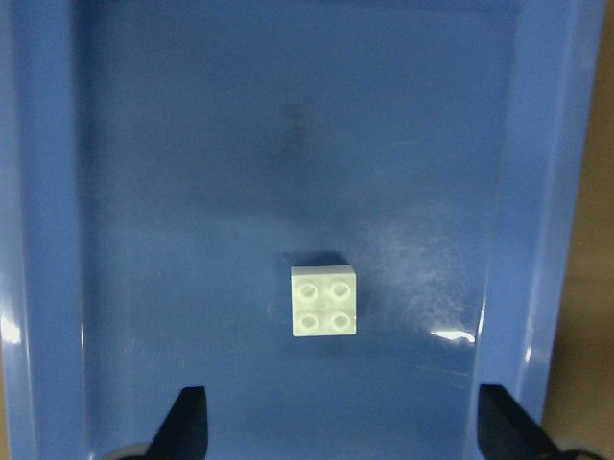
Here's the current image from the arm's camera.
[request] Are my fingertips within 40 mm of the block near (322, 289)?
[reply] no
